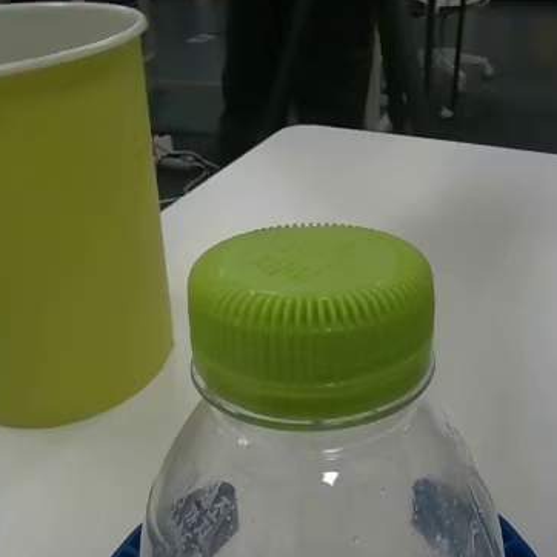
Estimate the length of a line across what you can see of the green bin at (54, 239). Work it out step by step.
Actual size ≈ 28.6 cm
Edges: (67, 3), (67, 423)
Apparent size = 423 − 3 = 420 px
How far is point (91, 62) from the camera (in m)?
0.296
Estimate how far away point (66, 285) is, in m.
0.351
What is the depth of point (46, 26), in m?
0.416
